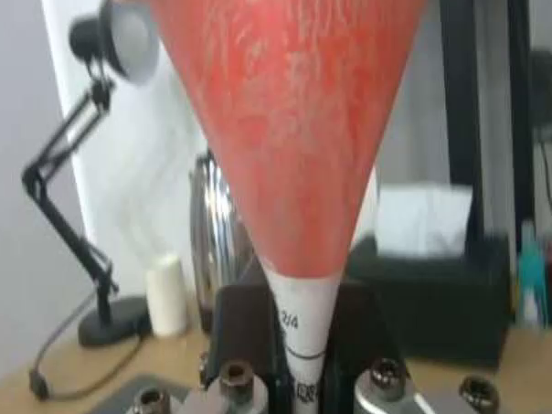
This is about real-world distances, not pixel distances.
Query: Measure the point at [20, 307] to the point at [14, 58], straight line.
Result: around 0.49 metres
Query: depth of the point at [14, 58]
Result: around 1.11 metres
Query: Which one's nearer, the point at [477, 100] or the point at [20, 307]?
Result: the point at [477, 100]
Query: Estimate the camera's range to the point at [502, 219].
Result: around 1.15 metres
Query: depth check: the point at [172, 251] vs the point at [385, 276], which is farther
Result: the point at [172, 251]
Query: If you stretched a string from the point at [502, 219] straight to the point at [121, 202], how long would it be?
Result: around 0.96 metres
